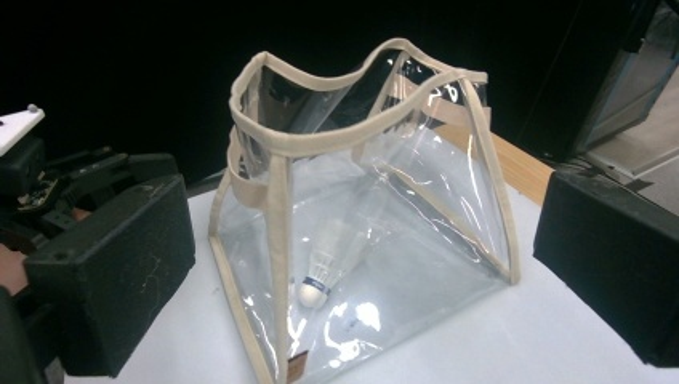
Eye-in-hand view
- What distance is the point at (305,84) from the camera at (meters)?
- I'd estimate 0.277 m.
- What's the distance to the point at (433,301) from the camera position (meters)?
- It's roughly 0.320 m from the lens.
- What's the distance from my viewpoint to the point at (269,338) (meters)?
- 0.302 m or so.
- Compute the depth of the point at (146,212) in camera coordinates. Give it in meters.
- Around 0.071 m.
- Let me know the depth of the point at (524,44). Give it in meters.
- Looks like 1.197 m.
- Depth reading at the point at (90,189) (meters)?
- About 0.303 m from the camera.
